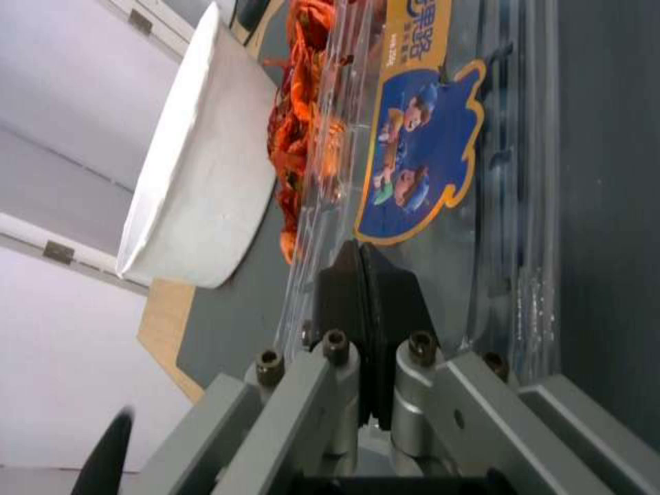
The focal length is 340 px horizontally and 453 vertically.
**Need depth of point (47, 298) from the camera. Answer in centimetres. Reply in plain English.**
The camera is separated from point (47, 298) by 62.5 cm.

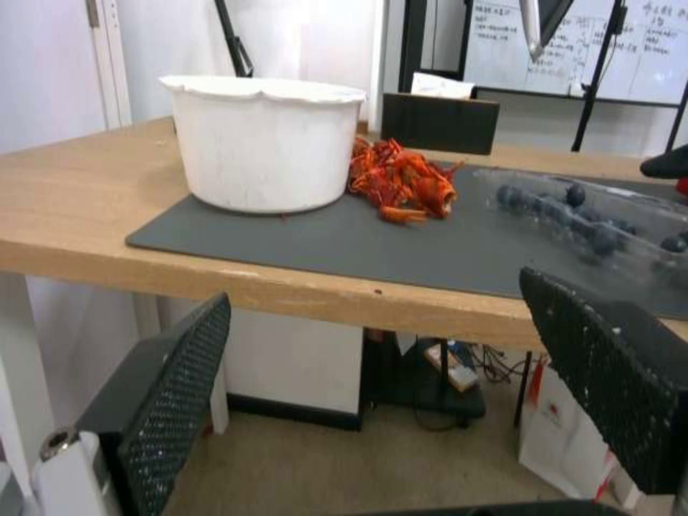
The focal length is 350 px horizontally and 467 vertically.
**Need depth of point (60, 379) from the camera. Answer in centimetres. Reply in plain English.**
The camera is separated from point (60, 379) by 73.2 cm.

